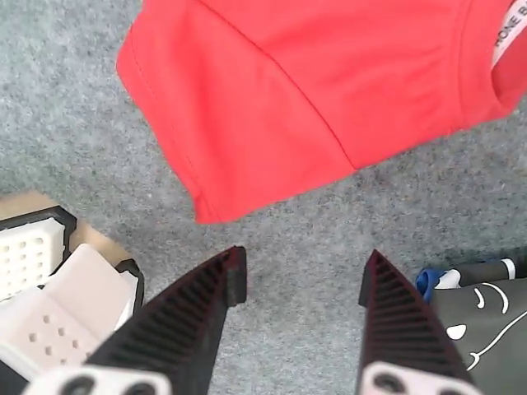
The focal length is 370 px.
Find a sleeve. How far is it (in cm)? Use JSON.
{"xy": [239, 123], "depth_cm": 20.4}
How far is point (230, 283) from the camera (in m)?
0.120
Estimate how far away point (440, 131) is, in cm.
20.4
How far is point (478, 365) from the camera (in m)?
0.230
